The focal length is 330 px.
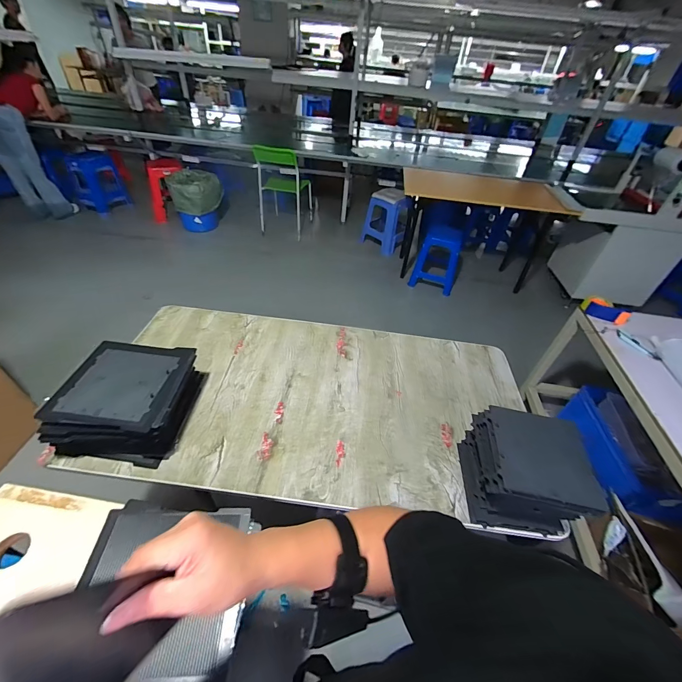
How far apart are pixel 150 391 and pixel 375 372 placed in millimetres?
573

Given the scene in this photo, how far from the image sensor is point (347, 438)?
31.33 inches

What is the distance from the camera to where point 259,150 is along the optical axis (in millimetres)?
2335

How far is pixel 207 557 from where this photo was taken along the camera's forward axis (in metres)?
0.26

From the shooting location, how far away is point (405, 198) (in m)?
2.62

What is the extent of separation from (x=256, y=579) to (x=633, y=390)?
1389 mm

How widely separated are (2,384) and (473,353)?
1690mm

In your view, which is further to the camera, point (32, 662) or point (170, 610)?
point (32, 662)

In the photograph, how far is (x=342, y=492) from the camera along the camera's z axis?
2.298ft

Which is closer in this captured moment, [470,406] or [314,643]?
[314,643]

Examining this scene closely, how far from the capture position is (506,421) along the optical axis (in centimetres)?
67.4

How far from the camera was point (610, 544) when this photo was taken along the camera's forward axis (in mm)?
1081

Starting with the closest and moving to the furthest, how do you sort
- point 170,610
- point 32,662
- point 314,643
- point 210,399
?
point 170,610 → point 314,643 → point 32,662 → point 210,399

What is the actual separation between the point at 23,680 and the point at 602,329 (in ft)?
5.91

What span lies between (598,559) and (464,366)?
85.4cm

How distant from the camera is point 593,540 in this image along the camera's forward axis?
1.14 m

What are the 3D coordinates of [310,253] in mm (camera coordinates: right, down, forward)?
(-263, -766, 2836)

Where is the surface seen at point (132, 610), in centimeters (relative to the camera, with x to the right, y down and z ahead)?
(-15.4, 19.9, 24.0)

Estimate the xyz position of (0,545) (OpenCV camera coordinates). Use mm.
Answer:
(-549, 330, 525)

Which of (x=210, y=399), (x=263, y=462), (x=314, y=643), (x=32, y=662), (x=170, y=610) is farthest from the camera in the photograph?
(x=210, y=399)

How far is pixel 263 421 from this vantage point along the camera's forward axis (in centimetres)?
80.9

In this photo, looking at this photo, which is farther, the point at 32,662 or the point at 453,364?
the point at 453,364

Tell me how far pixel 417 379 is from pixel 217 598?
76.4cm
